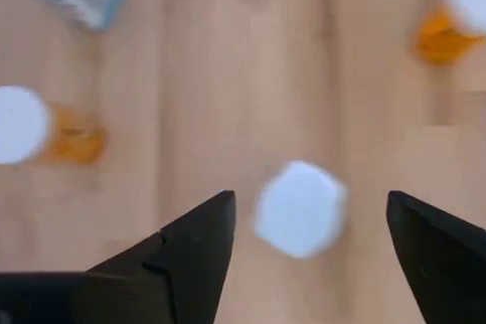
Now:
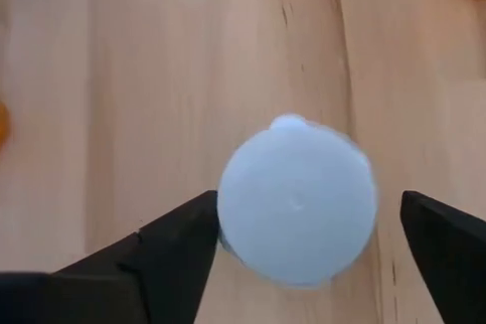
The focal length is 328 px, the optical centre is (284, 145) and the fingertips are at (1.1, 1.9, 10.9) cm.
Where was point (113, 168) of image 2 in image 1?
[176, 174]
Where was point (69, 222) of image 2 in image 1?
[145, 210]
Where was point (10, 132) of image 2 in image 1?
[105, 144]
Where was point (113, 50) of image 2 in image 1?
[177, 87]
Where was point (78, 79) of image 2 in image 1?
[153, 108]
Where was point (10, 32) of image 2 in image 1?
[105, 72]
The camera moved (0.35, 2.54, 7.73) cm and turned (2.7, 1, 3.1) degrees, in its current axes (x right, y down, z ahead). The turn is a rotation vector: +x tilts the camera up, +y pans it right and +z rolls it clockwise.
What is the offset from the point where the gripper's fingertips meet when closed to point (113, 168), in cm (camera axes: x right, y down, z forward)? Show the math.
Match in image 1: (176, 174)
Lens distortion: small
Without the rotation = (176, 174) rotated by (-2.7, -1, -3.1) degrees = (171, 196)
Shift in x = 171 - 113 = 58 px
Pixels from centre = 171 - 284 = -113 px
Depth = (focal length * move right - pixels from centre * move ahead) / shift = (328 * 0.35 - (-113) * 7.73) / 58 = (114.8 - (-873.49)) / 58 = 988.29 / 58 = 17.0 cm
Right of the camera = (x - centre x) * depth / focal length = (113 - 284) * 17.0 / 328 = -8.9 cm
Down from the camera = (y - centre y) * depth / focal length = (168 - 145) * 17.0 / 328 = 1.2 cm
Offset = (right, down, depth) - fingertips = (-8.9, 1.2, 17.0) - (1.1, 1.9, 10.9) = (-10.0, -0.7, 6.1) cm
Between the fingers? no
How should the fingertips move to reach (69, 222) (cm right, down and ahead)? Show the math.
Match in image 1: (145, 210)
Lens distortion: small
Without the rotation = (145, 210) rotated by (-2.7, -1, -3.1) degrees = (141, 235)
Shift in x = 141 - 69 = 72 px
Pixels from centre = 141 - 284 = -143 px
Depth = (focal length * move right - pixels from centre * move ahead) / shift = (328 * 0.35 - (-143) * 7.73) / 72 = (114.8 - (-1105.39)) / 72 = 1220.19 / 72 = 16.9 cm
Right of the camera = (x - centre x) * depth / focal length = (69 - 284) * 16.9 / 328 = -11.1 cm
Down from the camera = (y - centre y) * depth / focal length = (222 - 145) * 16.9 / 328 = 4.0 cm
Offset = (right, down, depth) - fingertips = (-11.1, 4.0, 16.9) - (1.1, 1.9, 10.9) = (-12.2, 2.1, 6.0) cm
Between the fingers? no
